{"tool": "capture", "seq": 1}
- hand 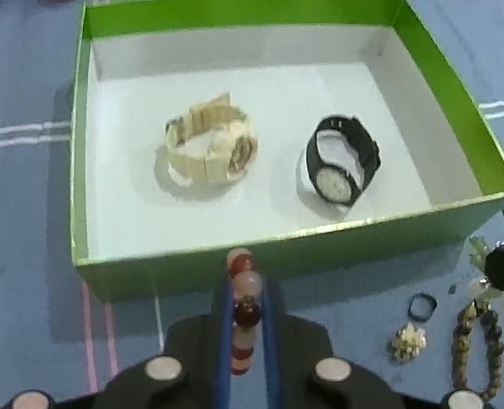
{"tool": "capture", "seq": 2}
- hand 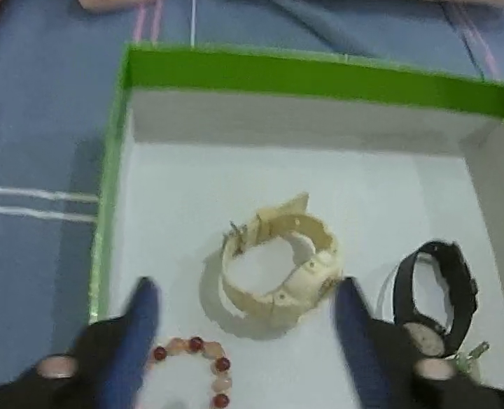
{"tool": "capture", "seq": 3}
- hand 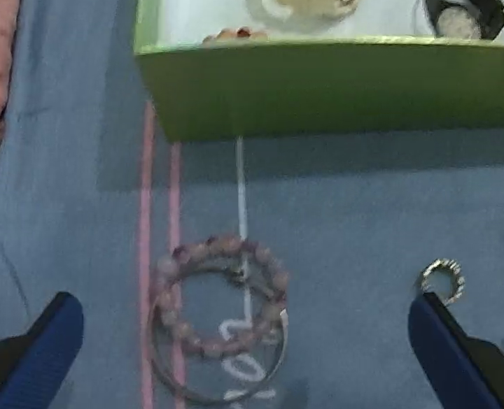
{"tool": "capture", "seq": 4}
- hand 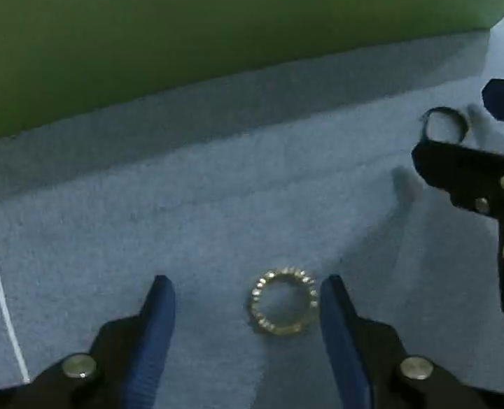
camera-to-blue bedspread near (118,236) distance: 134 millimeters
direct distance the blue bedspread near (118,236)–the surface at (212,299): 36 millimeters
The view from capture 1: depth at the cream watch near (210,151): 276 millimeters
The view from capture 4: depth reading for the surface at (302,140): 150 millimeters
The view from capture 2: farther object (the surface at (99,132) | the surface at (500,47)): the surface at (500,47)
